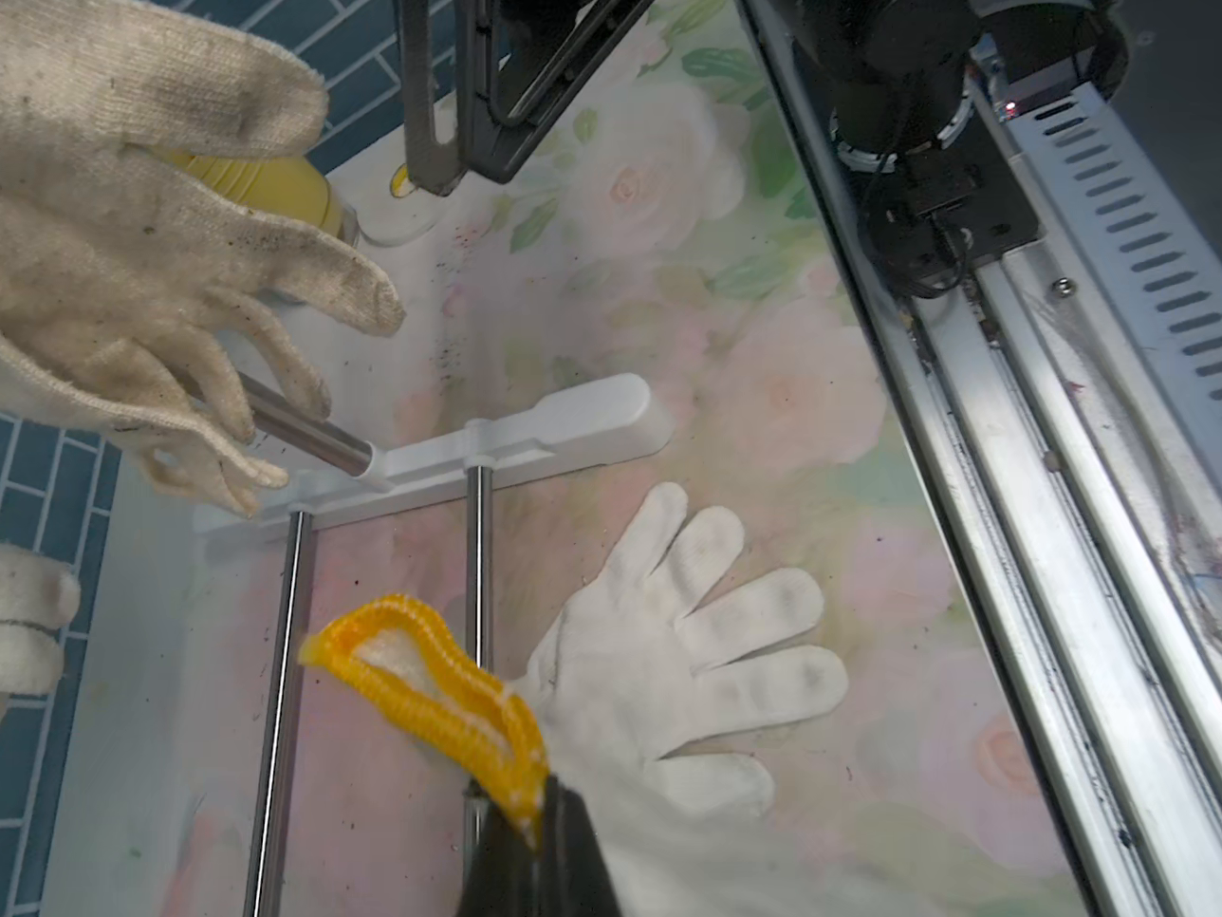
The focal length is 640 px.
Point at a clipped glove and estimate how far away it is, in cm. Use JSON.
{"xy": [638, 681], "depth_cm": 33.6}
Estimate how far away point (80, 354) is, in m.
0.249
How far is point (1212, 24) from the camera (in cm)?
32.1
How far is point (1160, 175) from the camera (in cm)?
30.9
